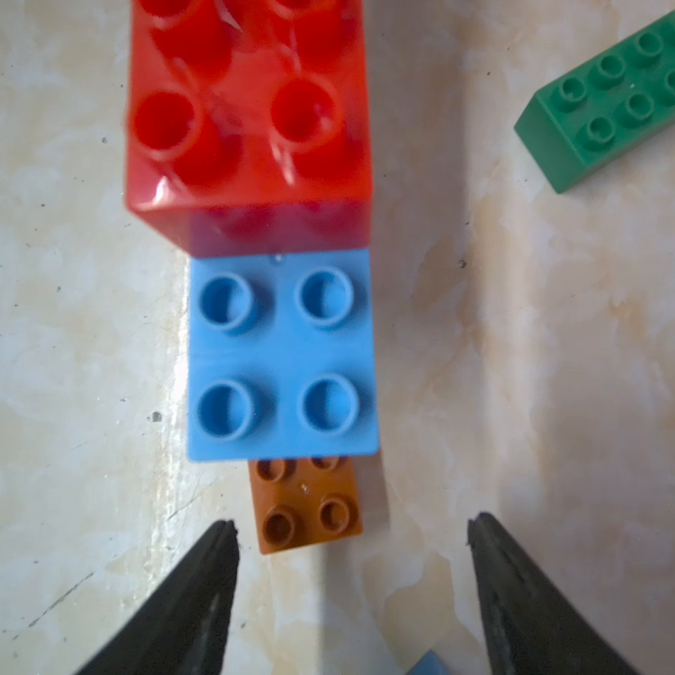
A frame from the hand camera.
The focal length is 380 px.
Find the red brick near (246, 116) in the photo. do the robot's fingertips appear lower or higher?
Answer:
lower
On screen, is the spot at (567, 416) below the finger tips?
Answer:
no
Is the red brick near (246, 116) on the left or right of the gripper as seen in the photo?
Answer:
left
